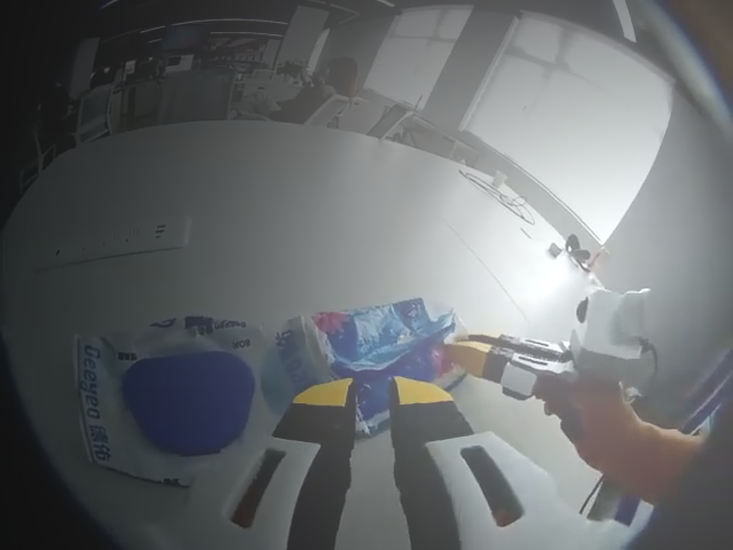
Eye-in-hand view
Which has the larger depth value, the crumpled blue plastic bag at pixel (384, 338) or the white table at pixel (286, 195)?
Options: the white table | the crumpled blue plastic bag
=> the white table
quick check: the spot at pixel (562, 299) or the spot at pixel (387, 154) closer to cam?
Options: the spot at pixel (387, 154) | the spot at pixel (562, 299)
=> the spot at pixel (562, 299)
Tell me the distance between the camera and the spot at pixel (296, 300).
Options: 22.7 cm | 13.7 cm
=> 22.7 cm
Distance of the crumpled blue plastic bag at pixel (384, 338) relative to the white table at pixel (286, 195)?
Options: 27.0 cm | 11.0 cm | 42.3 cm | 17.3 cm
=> 27.0 cm
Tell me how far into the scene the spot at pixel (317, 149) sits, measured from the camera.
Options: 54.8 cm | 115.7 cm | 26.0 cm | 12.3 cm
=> 54.8 cm
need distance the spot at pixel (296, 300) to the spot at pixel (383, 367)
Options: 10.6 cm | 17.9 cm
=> 10.6 cm
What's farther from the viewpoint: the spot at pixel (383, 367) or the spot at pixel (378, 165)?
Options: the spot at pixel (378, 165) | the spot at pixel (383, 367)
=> the spot at pixel (378, 165)
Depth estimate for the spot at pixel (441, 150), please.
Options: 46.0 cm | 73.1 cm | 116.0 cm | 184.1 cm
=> 184.1 cm
